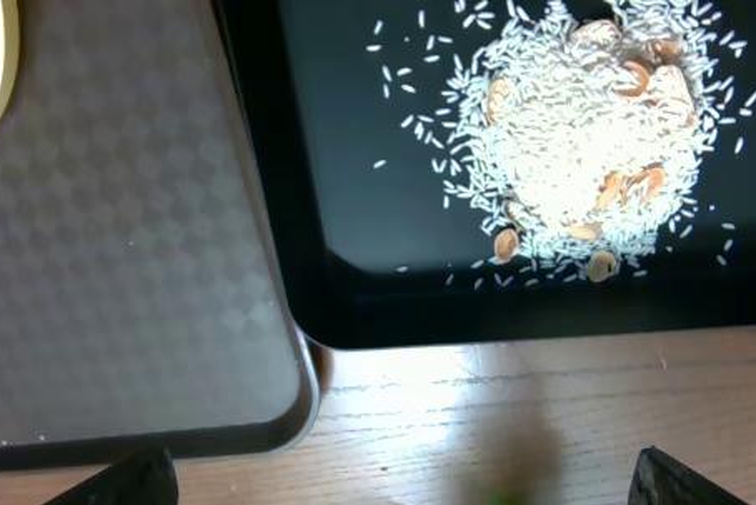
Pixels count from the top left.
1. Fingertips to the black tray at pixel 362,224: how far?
Something like 185 mm.
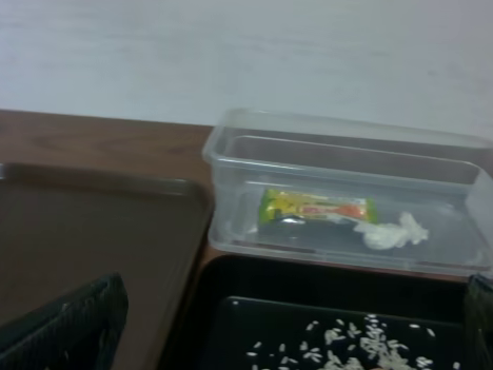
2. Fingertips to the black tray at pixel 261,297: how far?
Something like 213 mm.
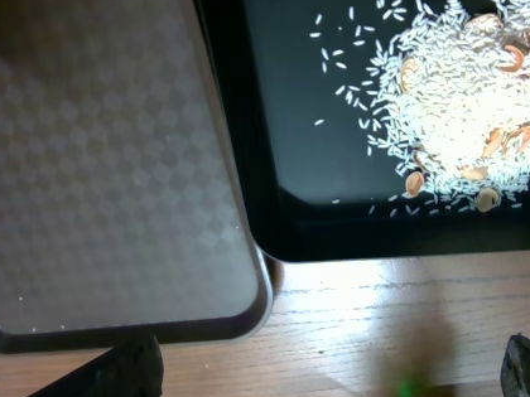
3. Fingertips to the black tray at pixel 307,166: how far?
Something like 185 mm.
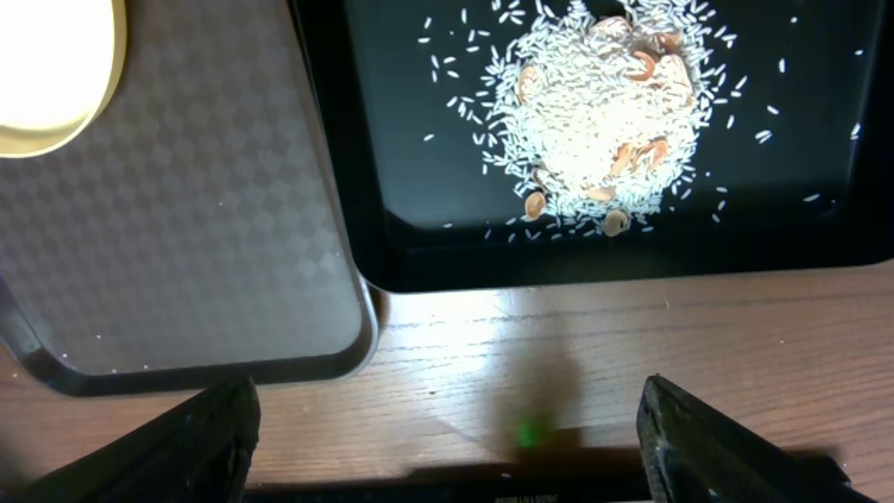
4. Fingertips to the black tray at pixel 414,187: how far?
Something like 185 mm.
